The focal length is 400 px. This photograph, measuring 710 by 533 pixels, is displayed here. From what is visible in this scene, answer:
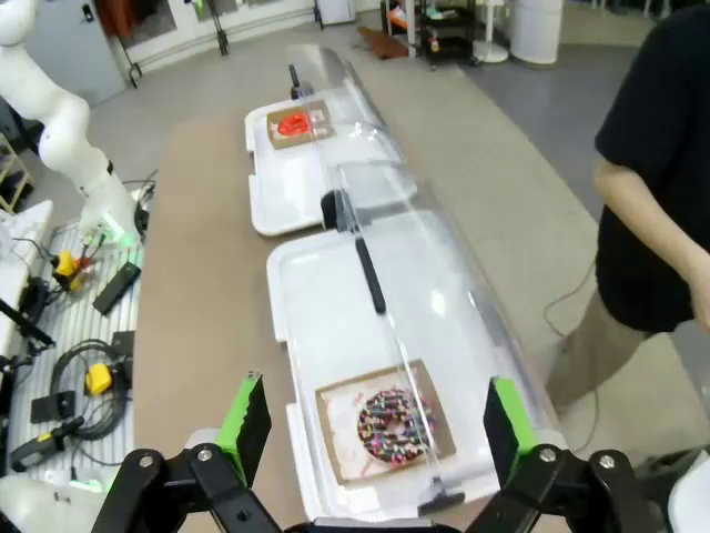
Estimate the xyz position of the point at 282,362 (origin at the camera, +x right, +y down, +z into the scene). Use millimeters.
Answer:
(-105, 124, 566)

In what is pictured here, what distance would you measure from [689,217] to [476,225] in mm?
1441

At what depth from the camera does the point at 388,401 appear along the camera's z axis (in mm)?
471

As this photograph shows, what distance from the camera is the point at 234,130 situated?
0.952 metres

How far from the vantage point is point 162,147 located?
8.721 feet

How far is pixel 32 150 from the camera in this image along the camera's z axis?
3173 mm

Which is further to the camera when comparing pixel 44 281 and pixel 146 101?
pixel 146 101

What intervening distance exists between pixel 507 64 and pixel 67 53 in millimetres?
4315

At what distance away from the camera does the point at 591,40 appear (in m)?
3.216

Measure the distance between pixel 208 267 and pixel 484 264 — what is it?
132.1 cm

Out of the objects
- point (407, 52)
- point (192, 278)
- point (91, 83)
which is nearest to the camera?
point (192, 278)

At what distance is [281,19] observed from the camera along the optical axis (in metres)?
3.811

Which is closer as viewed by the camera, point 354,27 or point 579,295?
point 579,295

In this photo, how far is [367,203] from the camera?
0.502 m

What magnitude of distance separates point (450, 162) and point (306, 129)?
4.812 feet

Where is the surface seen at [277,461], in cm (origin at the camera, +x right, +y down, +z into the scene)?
(-10.1, 24.1, 48.1)

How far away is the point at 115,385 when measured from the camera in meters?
0.704

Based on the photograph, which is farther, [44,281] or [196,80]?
[196,80]

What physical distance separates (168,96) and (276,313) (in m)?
3.543

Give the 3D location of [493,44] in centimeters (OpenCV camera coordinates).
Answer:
(123.3, -207.1, 303.9)

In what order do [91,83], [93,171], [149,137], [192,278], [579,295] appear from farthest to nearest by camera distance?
[91,83]
[149,137]
[579,295]
[93,171]
[192,278]

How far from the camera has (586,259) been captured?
1.654 meters

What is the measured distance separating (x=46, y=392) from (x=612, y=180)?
118.5 cm
